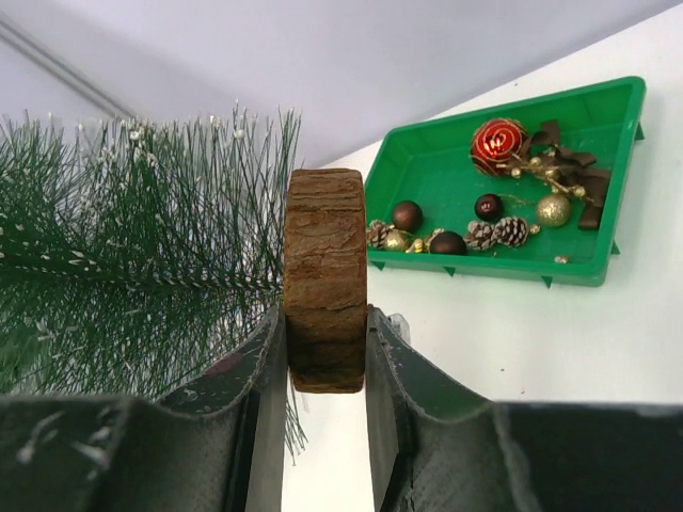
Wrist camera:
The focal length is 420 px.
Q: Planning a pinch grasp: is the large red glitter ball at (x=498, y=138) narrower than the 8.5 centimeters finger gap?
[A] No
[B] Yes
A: [B]
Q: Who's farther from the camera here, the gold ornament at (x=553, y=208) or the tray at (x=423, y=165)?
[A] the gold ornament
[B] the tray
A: [B]
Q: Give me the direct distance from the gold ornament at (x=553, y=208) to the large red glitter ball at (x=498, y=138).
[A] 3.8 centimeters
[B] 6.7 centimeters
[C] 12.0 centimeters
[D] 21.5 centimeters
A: [C]
